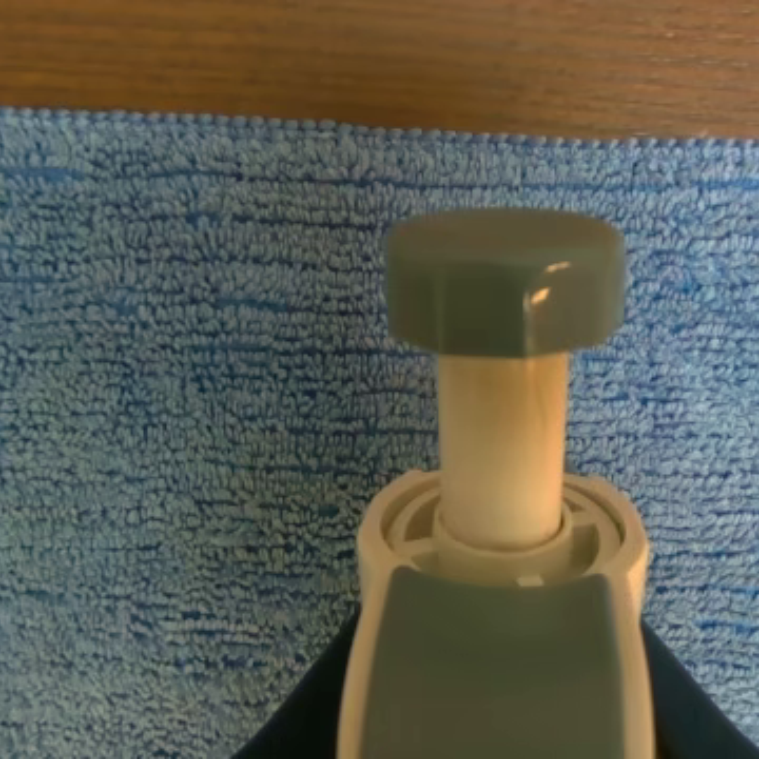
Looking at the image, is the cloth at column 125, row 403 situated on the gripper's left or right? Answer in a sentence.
Measured against the claw, the cloth at column 125, row 403 lies left.

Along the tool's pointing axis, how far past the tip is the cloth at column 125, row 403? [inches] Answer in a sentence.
Along the tool axis, the cloth at column 125, row 403 sits beyond the tool tip by 1.2 inches.

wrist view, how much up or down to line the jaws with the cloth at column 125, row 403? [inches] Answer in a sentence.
To bring the jaws onto the cloth at column 125, row 403 vertically in the wrist view, the gripper should travel 0.7 inches up.

